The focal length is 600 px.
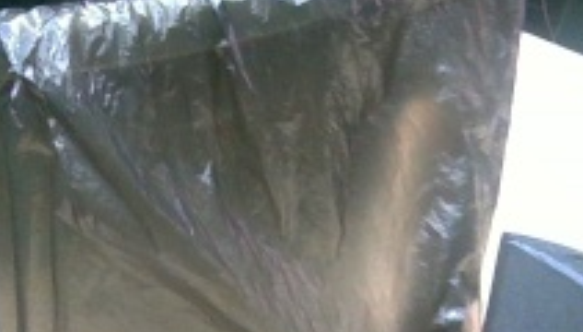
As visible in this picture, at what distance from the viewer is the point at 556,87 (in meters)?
0.48

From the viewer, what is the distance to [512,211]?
36.7 cm

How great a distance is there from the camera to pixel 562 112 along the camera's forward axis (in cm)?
45.3

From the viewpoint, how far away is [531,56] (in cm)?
51.9

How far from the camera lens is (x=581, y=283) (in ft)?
0.28

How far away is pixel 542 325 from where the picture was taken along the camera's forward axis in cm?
9.0

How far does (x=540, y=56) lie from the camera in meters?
0.52

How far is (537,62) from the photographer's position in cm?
51.1
